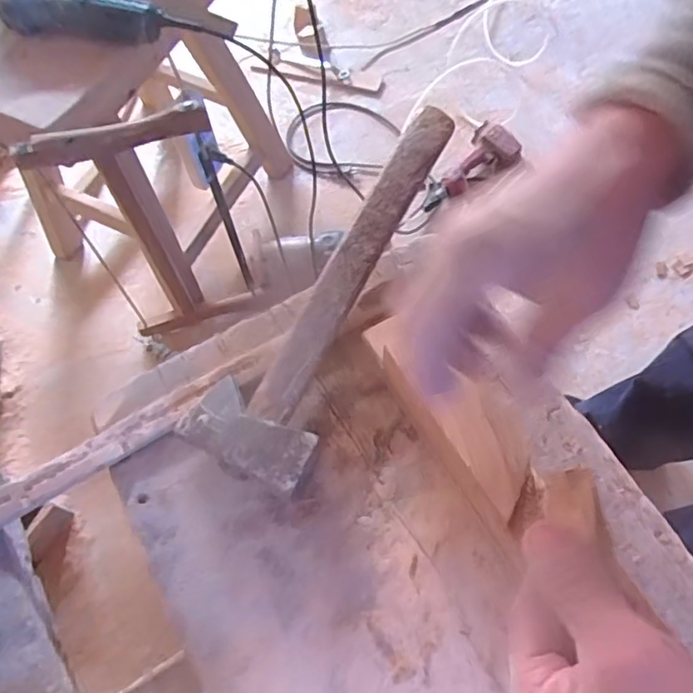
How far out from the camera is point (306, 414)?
0.411 meters

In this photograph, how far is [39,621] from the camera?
0.367 meters

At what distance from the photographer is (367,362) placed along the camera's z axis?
42.2cm

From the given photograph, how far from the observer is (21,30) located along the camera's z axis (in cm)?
83.1

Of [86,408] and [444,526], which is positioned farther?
[86,408]

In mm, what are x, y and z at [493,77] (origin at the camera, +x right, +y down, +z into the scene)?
(365, -664, 1425)

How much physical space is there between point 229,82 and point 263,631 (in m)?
1.005

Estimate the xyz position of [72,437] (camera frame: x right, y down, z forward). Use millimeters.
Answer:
(-527, 175, 1133)

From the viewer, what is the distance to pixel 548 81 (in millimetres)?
1427

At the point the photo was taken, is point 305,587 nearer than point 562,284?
No

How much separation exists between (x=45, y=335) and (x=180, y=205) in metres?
0.412

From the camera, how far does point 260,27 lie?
143.5 centimetres

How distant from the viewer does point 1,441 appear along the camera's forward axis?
1.123 m

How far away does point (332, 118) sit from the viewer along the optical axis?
139.1 cm

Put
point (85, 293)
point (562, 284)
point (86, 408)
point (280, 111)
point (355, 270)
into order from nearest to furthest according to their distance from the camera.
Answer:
point (562, 284)
point (355, 270)
point (86, 408)
point (85, 293)
point (280, 111)

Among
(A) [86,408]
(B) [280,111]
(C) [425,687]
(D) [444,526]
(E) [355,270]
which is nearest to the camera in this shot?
(C) [425,687]

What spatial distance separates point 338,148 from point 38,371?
81.0cm

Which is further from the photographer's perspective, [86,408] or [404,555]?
[86,408]

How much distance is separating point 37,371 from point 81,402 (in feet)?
0.353

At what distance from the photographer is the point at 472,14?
4.943 feet

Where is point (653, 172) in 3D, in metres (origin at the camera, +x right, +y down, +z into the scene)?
(0.121, -0.069, 0.225)

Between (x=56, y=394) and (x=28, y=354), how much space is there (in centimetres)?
10.6

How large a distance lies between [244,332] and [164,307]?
2.685ft
